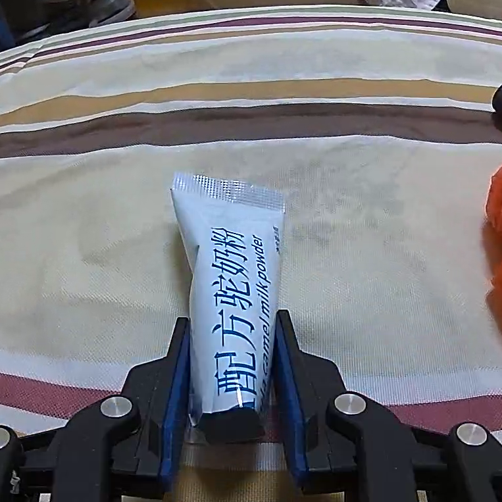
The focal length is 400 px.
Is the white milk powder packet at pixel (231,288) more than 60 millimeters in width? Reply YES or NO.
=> NO.
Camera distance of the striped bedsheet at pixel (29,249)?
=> The depth at the striped bedsheet at pixel (29,249) is 157 millimeters.
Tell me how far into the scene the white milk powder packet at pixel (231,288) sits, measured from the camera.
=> From the viewpoint of this photo, the white milk powder packet at pixel (231,288) is 102 millimeters away.
